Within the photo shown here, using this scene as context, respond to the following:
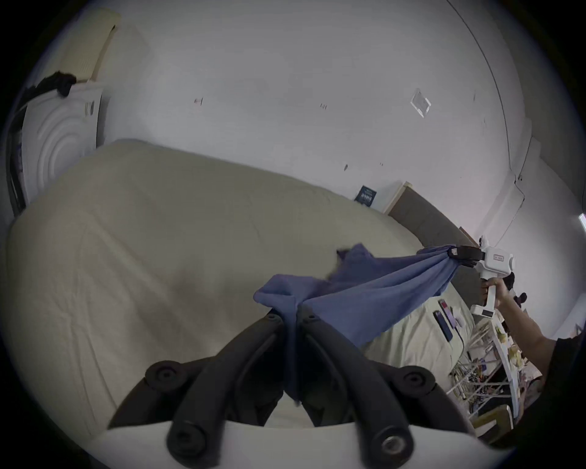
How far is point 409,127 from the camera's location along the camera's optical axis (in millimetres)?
936

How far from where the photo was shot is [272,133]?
2.744 ft

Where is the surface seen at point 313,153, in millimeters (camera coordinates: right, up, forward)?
(121, 493, 963)

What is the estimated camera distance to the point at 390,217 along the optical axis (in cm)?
128.6

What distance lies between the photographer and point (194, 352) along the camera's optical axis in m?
0.17

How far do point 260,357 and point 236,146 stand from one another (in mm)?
980

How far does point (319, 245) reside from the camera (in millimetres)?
511

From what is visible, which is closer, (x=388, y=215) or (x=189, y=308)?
(x=189, y=308)

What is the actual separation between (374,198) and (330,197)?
573 millimetres

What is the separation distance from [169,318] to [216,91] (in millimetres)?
965

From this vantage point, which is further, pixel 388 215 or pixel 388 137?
pixel 388 215

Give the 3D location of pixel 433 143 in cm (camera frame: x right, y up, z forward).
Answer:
(123.1, 80.8, 104.5)

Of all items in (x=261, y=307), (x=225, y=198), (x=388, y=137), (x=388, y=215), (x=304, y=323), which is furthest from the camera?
(x=388, y=215)

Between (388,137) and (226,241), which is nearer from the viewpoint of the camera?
(226,241)

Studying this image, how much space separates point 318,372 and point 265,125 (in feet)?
3.26

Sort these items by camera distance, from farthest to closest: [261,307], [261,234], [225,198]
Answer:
[225,198] > [261,234] > [261,307]

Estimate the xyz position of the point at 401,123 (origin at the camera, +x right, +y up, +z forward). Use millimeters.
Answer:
(774, 803, 913)

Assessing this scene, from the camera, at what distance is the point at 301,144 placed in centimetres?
91.2

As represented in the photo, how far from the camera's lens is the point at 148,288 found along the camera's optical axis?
0.20 m

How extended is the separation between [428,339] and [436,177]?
5.442 ft

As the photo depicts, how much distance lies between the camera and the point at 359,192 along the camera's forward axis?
1232 mm

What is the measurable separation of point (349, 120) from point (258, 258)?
989 millimetres

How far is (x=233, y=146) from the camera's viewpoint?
82.4cm
